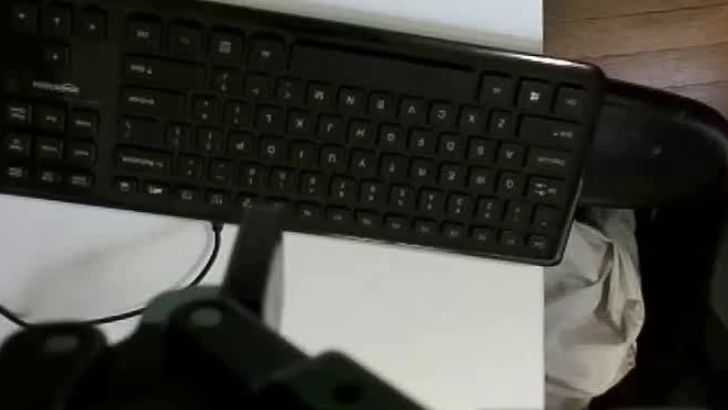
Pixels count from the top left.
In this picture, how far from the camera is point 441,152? 502mm or so.
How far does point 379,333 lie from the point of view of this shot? Approximately 580mm.
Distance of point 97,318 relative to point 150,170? Somewhere around 131mm.
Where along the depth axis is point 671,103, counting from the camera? That's 586mm.
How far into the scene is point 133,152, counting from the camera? It's 485mm away.
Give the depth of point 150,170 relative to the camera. Maybe 491mm.
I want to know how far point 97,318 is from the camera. It's about 559mm away.
